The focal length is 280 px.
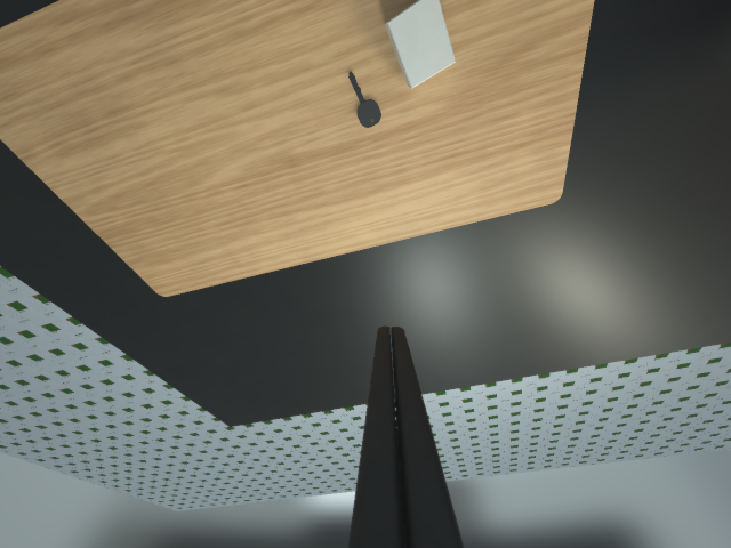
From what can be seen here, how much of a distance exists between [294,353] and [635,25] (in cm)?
59.6

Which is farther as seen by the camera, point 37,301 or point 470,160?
point 37,301

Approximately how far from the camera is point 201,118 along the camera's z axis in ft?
0.94

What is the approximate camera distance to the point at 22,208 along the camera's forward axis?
0.34 metres

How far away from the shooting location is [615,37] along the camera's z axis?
0.25 meters

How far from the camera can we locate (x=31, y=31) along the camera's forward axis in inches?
9.56

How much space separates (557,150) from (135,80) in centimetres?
43.1

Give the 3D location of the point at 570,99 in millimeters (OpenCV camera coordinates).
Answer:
(203, -172, 281)

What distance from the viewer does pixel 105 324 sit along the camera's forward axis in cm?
47.8

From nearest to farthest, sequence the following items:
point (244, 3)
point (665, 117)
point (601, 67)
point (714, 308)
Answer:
point (244, 3)
point (601, 67)
point (665, 117)
point (714, 308)

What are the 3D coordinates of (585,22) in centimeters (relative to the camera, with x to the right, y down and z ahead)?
(19.0, -21.7, 24.4)

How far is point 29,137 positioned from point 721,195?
790mm

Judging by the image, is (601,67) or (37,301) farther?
(37,301)

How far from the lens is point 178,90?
0.27m

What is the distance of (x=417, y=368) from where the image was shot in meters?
0.57

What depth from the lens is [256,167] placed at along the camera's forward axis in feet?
1.04

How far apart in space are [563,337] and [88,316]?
82.0cm
